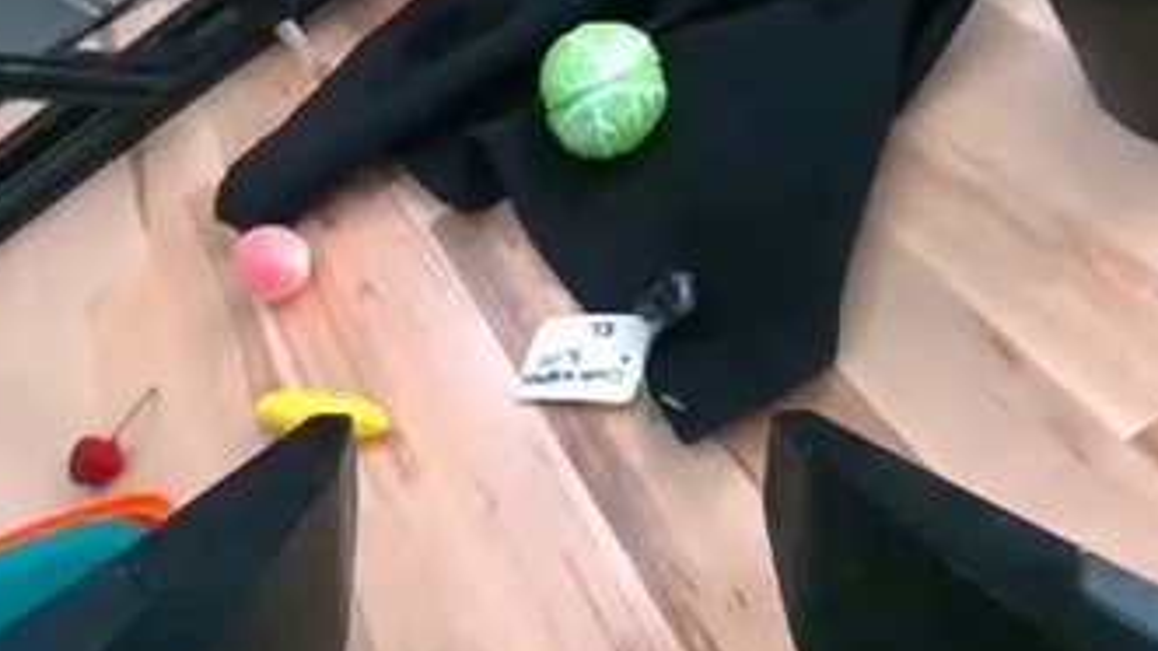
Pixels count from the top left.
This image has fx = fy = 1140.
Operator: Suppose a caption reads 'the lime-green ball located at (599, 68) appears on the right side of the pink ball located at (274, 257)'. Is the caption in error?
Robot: no
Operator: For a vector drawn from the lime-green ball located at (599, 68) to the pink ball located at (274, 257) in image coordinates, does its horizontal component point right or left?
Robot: left
